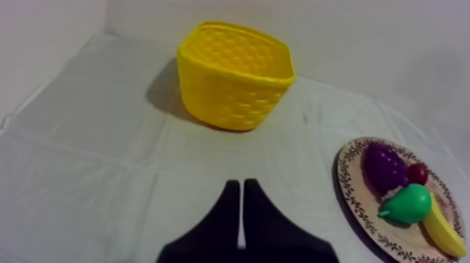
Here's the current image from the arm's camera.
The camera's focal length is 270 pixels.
How far does the small red fruit lie from the point of view of this shot in centimetres? Leave out the unit.
43.0
Please compute the straight-line distance between the small red fruit near (417, 173) and the yellow basket near (237, 76). Answer in centimetres. Leave out the unit.
38.4
How much is the width of the yellow basket in centimetres? Leave out the unit.
17.2
